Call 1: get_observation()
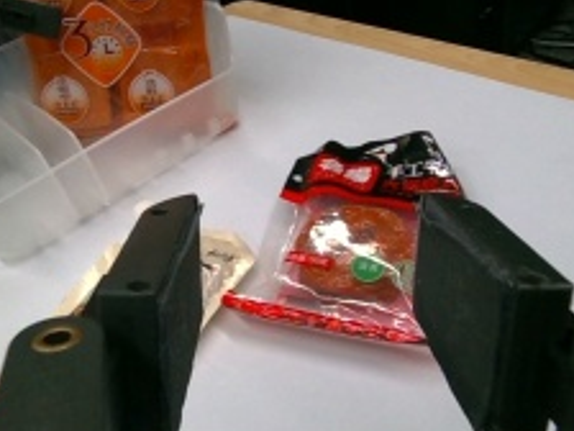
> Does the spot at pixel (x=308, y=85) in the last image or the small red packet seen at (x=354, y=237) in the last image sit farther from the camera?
The spot at pixel (x=308, y=85) in the last image
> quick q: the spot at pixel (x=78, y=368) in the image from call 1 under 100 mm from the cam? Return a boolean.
True
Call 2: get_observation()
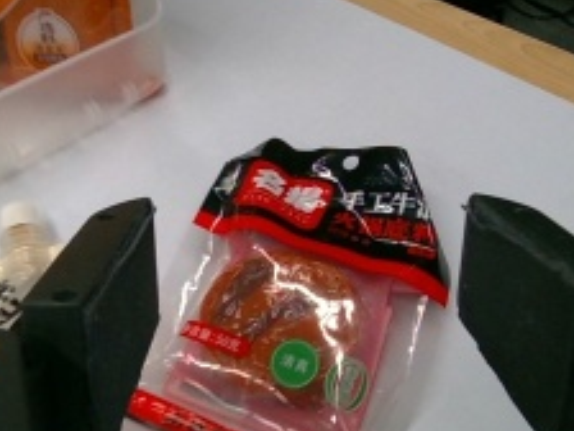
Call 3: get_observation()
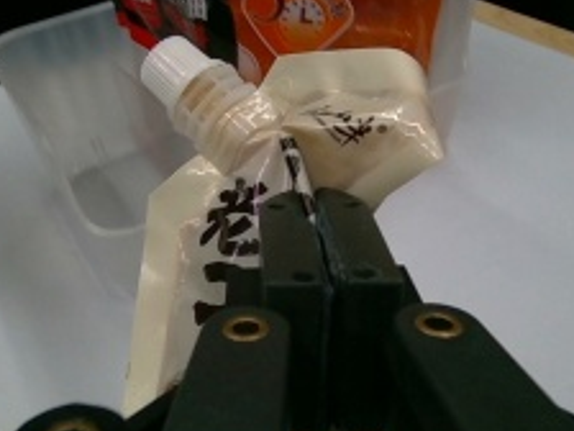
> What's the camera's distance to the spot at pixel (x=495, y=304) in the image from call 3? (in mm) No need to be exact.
251 mm
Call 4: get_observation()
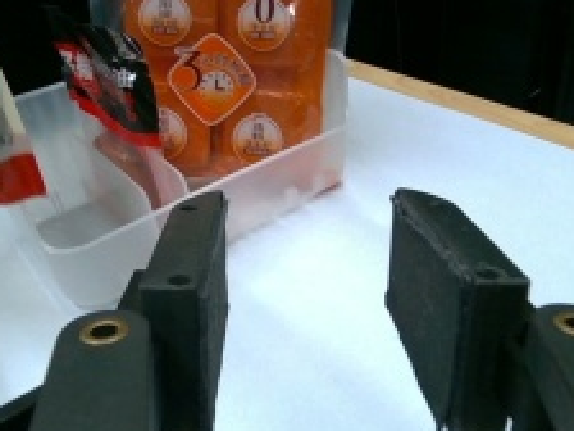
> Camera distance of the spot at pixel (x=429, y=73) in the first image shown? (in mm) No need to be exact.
463 mm
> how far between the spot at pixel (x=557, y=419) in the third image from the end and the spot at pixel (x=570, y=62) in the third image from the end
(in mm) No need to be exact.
357 mm
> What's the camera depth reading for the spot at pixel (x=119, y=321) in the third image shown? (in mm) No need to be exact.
255 mm
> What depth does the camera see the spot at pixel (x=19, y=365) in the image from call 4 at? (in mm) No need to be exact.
292 mm
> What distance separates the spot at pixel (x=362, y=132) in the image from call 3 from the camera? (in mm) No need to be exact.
116 mm
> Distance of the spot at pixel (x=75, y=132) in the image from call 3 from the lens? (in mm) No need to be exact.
327 mm
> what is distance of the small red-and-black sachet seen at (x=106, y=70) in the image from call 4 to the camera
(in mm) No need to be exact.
303 mm
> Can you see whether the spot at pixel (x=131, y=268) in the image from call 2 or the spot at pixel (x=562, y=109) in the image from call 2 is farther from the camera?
The spot at pixel (x=562, y=109) in the image from call 2
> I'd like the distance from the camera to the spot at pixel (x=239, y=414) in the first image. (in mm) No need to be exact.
253 mm
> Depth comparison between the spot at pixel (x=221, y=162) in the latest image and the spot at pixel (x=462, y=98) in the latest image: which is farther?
The spot at pixel (x=462, y=98) in the latest image
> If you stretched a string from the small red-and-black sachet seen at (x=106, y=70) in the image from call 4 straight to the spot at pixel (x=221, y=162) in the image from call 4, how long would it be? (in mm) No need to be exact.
116 mm
